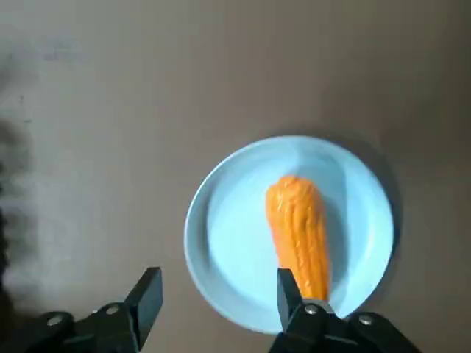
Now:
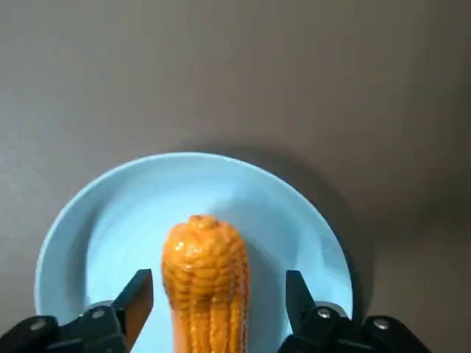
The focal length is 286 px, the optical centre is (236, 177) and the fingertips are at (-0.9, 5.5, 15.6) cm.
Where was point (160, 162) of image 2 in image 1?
[253, 148]
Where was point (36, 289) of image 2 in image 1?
[185, 238]
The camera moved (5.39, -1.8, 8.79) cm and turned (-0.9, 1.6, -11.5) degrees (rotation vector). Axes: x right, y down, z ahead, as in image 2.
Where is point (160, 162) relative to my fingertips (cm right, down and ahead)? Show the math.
Same point in image 1: (253, 148)
Lens distortion: small
Without the rotation = (253, 148) rotated by (0.9, -1.6, 11.5) degrees = (251, 147)
Parallax in x = 251 - 160 = 91 px
Pixels from centre = 251 - 236 = 15 px
Depth = (focal length * move right - pixels from centre * move ahead) / parallax = (286 * 5.39 - 15 * 8.79) / 91 = (1541.54 - 131.85) / 91 = 1409.69 / 91 = 15.5 cm
Right of the camera = (x - centre x) * depth / focal length = (160 - 236) * 15.5 / 286 = -4.1 cm
Down from the camera = (y - centre y) * depth / focal length = (162 - 177) * 15.5 / 286 = -0.8 cm
Offset = (right, down, depth) - fingertips = (-4.1, -0.8, 15.5) - (-0.9, 5.5, 15.6) = (-3.2, -6.3, -0.1) cm
Would the fingertips close on that exact spot? no
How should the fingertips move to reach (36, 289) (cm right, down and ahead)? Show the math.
Same point in image 1: (185, 238)
Lens distortion: small
Without the rotation = (185, 238) rotated by (0.9, -1.6, 11.5) degrees = (166, 221)
Parallax in x = 166 - 36 = 130 px
Pixels from centre = 166 - 236 = -70 px
Depth = (focal length * move right - pixels from centre * move ahead) / parallax = (286 * 5.39 - (-70) * 8.79) / 130 = (1541.54 - (-615.3)) / 130 = 2156.84 / 130 = 16.6 cm
Right of the camera = (x - centre x) * depth / focal length = (36 - 236) * 16.6 / 286 = -11.6 cm
Down from the camera = (y - centre y) * depth / focal length = (289 - 177) * 16.6 / 286 = 6.5 cm
Offset = (right, down, depth) - fingertips = (-11.6, 6.5, 16.6) - (-0.9, 5.5, 15.6) = (-10.7, 1.0, 1.0) cm
Would the fingertips close on that exact spot? no
